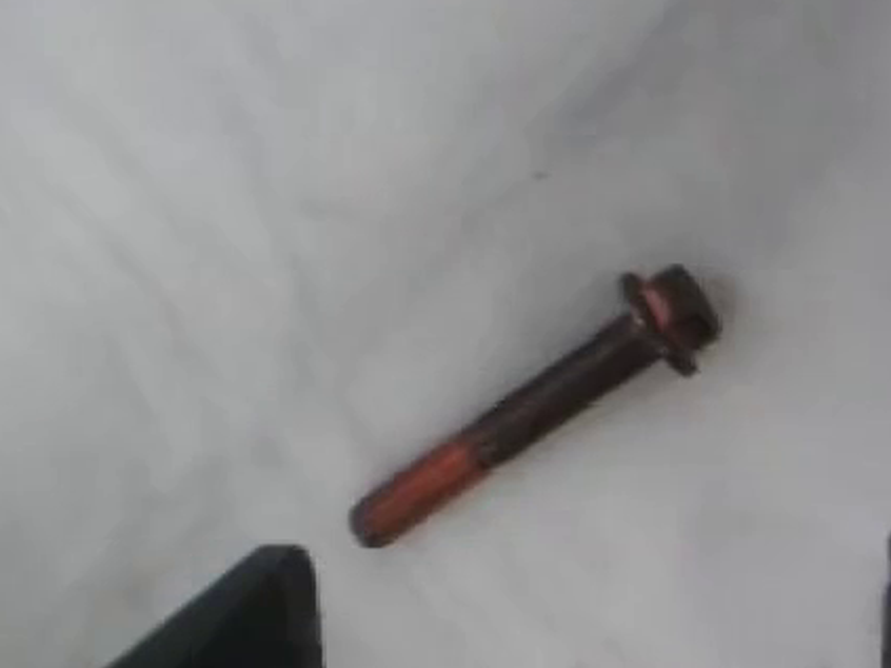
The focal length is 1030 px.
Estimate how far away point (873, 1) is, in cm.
18.1
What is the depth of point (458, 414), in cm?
19.7
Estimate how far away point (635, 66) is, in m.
0.19
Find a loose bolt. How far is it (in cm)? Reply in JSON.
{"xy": [536, 403], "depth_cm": 19.1}
